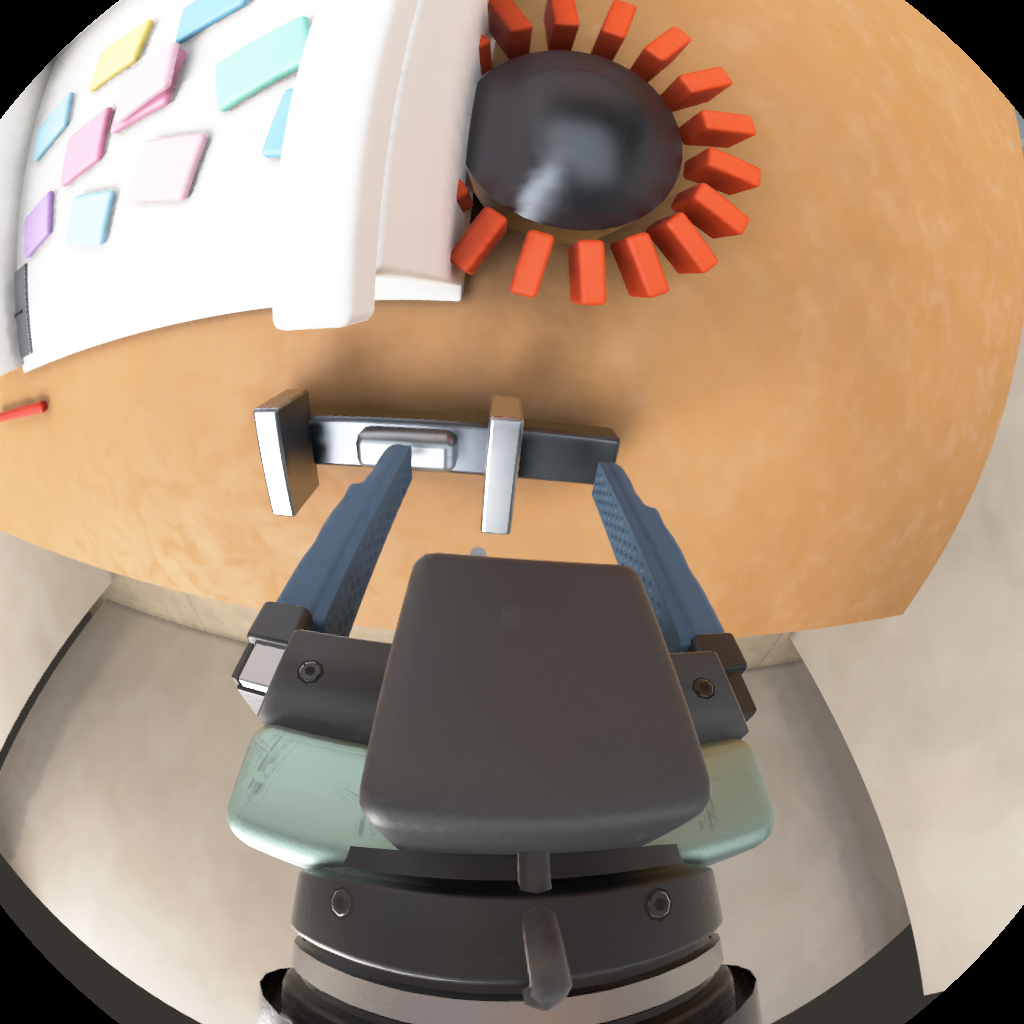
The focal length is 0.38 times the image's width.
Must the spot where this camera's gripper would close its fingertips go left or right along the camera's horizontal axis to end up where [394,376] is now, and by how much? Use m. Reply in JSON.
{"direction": "left", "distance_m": 0.060}

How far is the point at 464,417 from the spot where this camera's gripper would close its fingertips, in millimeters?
39

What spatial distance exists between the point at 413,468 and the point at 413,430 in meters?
0.02

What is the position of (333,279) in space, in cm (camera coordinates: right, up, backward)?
(-2.3, 3.1, -4.1)

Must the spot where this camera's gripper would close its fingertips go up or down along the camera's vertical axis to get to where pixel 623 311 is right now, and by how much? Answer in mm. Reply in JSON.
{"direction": "up", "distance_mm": 85}

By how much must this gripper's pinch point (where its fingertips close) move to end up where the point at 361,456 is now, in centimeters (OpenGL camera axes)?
(-6.9, 0.8, -0.8)

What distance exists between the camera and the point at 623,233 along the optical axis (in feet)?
0.51

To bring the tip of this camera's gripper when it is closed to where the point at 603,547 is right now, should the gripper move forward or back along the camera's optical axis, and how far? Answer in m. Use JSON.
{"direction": "forward", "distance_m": 0.090}

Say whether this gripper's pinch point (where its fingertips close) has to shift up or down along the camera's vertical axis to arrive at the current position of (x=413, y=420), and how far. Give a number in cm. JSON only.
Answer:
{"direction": "up", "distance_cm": 2.5}

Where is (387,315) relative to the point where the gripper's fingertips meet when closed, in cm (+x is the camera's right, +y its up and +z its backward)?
(-6.1, 8.3, -0.9)

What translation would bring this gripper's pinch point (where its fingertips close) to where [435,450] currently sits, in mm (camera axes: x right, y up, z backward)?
(-32, 10, -7)

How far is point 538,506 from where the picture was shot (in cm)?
23.9

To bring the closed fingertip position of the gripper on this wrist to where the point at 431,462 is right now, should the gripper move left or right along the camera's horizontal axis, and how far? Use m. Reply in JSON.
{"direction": "left", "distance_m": 0.034}

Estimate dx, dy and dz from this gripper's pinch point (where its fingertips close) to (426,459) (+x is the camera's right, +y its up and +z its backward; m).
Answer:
(-0.036, 0.006, -0.009)

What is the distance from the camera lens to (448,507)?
23.9 cm

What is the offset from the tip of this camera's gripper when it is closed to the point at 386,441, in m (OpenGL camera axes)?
(-0.055, 0.014, -0.004)

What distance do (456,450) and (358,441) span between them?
0.155 ft

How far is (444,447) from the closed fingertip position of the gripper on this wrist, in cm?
3.0

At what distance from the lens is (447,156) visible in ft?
0.25
